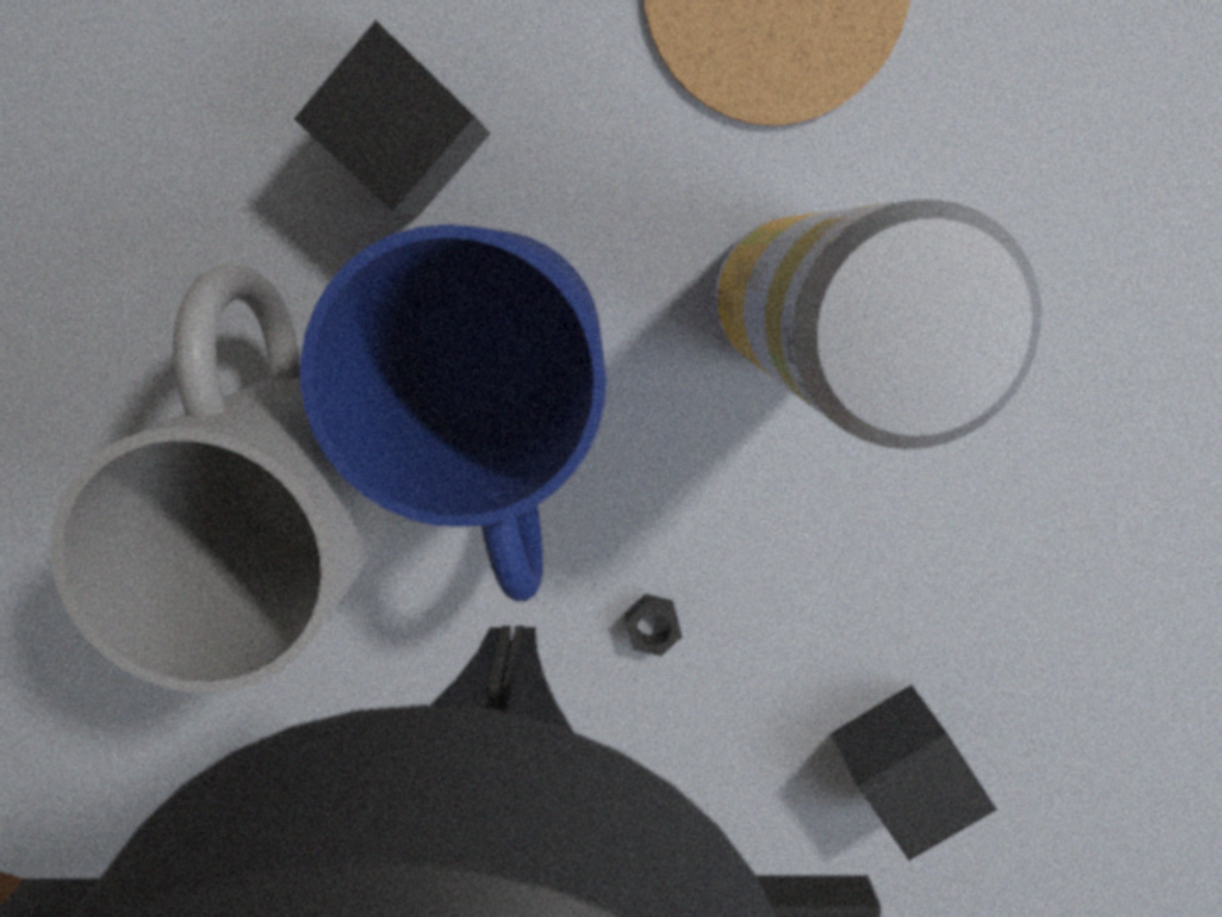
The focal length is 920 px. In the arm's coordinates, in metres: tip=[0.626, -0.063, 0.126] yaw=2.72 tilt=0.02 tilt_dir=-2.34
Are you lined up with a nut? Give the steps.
Nut: at (655, 641)
Going straight down, the gripper lands at: (548, 460)
Gap right in the picture ≈ 0.041 m
Gap up in the picture ≈ -0.068 m
Picture right, in the arm's axes = (cos(yaw), sin(yaw)) = (cos(2.72), sin(2.72)) = (-0.912, 0.409)
Picture up, in the arm's axes = (-sin(yaw), cos(yaw)) = (-0.409, -0.912)
Move = gap right × picture right + gap up × picture up = 0.041 × (-0.912, 0.409) + (-0.068) × (-0.409, -0.912) = (-0.010, 0.079) m
Target = tip + move = (0.626, -0.063) + (-0.010, 0.079) = (0.616, 0.016) m
Distance to move = √((-0.010)² + 0.079²) = 0.080 m
Lined up (within 0.02 m)? 0.080 ≥ 0.02, so no
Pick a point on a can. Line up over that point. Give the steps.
Can: at (886, 316)
Going straight down, the gripper lands at: (548, 460)
Gap right in the picture ≈ 0.077 m
Gap up in the picture ≈ 0.062 m
Picture right, in the arm's axes = (cos(yaw), sin(yaw)) = (cos(2.72), sin(2.72)) = (-0.912, 0.409)
Picture up, in the arm's axes = (-sin(yaw), cos(yaw)) = (-0.409, -0.912)
Move = gap right × picture right + gap up × picture up = 0.077 × (-0.912, 0.409) + 0.062 × (-0.409, -0.912) = (-0.096, -0.025) m
Target = tip + move = (0.626, -0.063) + (-0.096, -0.025) = (0.530, -0.088) m
Distance to move = √((-0.096)² + (-0.025)²) = 0.099 m
Lined up to begin with (within 0.02 m)? 0.099 ≥ 0.02, so no
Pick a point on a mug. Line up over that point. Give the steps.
Mug: at (459, 382)
Going straight down, the gripper lands at: (548, 460)
Gap right in the picture ≈ -0.031 m
Gap up in the picture ≈ 0.029 m
Picture right, in the arm's axes = (cos(yaw), sin(yaw)) = (cos(2.72), sin(2.72)) = (-0.912, 0.409)
Picture up, in the arm's axes = (-sin(yaw), cos(yaw)) = (-0.409, -0.912)
Move = gap right × picture right + gap up × picture up = -0.031 × (-0.912, 0.409) + 0.029 × (-0.409, -0.912) = (0.016, -0.039) m
Target = tip + move = (0.626, -0.063) + (0.016, -0.039) = (0.642, -0.102) m
Distance to move = √(0.016² + (-0.039)²) = 0.042 m
Lined up to begin with (within 0.02 m)? 0.042 ≥ 0.02, so no
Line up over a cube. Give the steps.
Cube: at (912, 773)
Going straight down, the gripper lands at: (548, 460)
Gap right in the picture ≈ 0.129 m
Gap up in the picture ≈ -0.105 m
Picture right, in the arm's axes = (cos(yaw), sin(yaw)) = (cos(2.72), sin(2.72)) = (-0.912, 0.409)
Picture up, in the arm's axes = (-sin(yaw), cos(yaw)) = (-0.409, -0.912)
Move = gap right × picture right + gap up × picture up = 0.129 × (-0.912, 0.409) + (-0.105) × (-0.409, -0.912) = (-0.075, 0.149) m
Target = tip + move = (0.626, -0.063) + (-0.075, 0.149) = (0.551, 0.086) m
Distance to move = √((-0.075)² + 0.149²) = 0.167 m
Lined up to begin with (within 0.02 m)? 0.167 ≥ 0.02, so no
